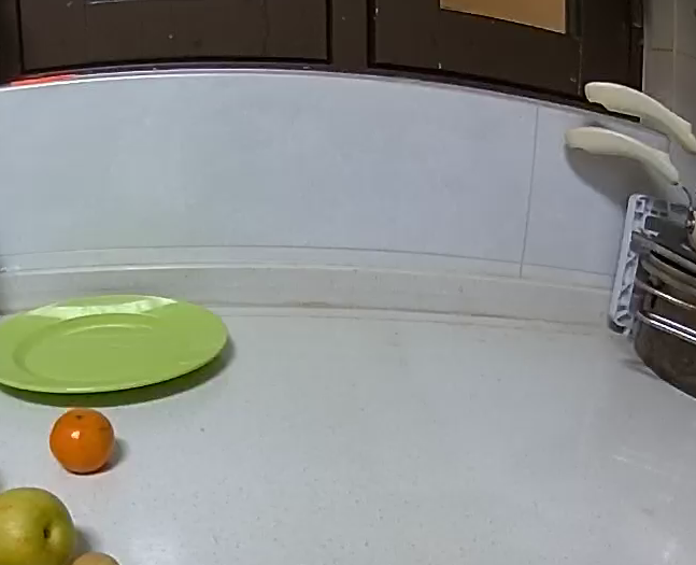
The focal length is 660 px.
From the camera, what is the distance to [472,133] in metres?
0.715

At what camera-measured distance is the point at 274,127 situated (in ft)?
2.225

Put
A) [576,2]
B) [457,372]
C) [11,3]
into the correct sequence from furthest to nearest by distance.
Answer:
1. [576,2]
2. [11,3]
3. [457,372]

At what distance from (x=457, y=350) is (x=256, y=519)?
1.109ft

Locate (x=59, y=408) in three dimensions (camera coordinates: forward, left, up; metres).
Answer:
(0.459, 0.216, -0.090)

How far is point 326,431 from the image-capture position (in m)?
0.465

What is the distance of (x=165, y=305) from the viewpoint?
2.104 feet

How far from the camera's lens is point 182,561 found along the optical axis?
1.028ft

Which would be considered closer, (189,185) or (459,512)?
(459,512)

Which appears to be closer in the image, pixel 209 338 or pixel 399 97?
pixel 209 338

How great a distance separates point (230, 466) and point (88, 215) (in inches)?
14.95

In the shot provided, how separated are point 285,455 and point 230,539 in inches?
3.82

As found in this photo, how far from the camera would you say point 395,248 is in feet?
2.423

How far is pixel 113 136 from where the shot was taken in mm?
649

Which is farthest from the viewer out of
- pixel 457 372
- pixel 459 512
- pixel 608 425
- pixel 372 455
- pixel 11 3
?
pixel 11 3

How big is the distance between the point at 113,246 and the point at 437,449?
1.358ft

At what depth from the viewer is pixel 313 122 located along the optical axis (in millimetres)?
684

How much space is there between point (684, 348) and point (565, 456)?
0.250 metres

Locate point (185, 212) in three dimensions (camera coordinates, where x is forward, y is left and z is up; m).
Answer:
(0.687, 0.166, 0.077)

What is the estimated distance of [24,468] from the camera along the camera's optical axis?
1.242 ft

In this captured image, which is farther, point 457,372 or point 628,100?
point 628,100

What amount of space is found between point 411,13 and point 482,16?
0.087 metres

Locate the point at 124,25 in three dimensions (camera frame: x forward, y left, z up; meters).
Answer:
(0.682, 0.224, 0.302)
